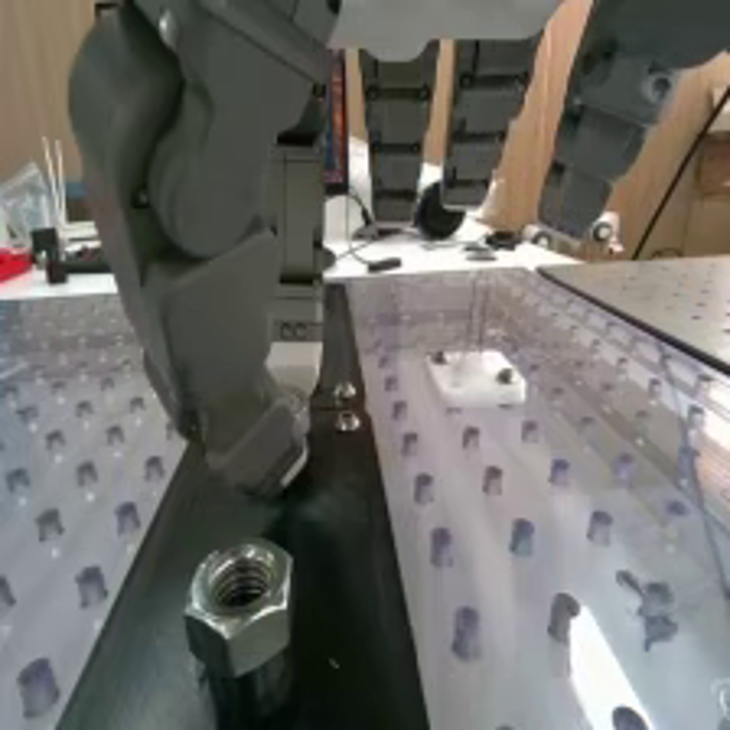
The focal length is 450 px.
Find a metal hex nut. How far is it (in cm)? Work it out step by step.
Position in the image: (242, 620)
Endpoints: (187, 607), (291, 607)
Span in pixels = 291 - 187 = 104 px
True span ≈ 1.8 cm
Distance from the camera = focal length · true span / span in pixels = 450 · 1.8 / 104 = 7.8 cm
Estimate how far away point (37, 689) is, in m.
0.10
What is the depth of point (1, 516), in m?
0.14
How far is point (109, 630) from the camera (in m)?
0.10
